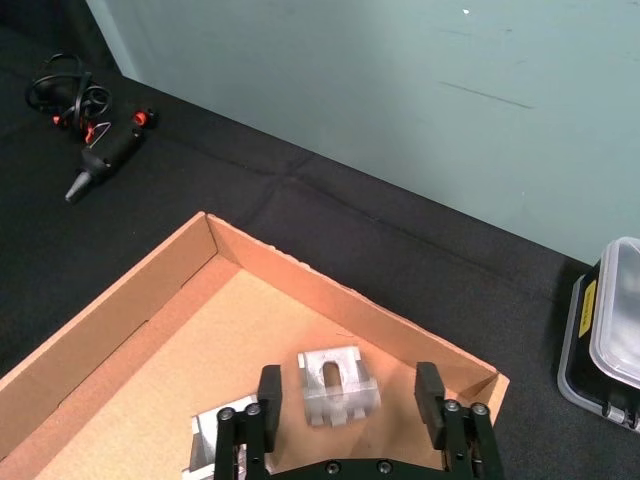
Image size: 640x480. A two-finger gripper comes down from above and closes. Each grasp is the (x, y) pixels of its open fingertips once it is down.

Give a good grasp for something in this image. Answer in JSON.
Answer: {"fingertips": [[41, 139], [121, 94]]}

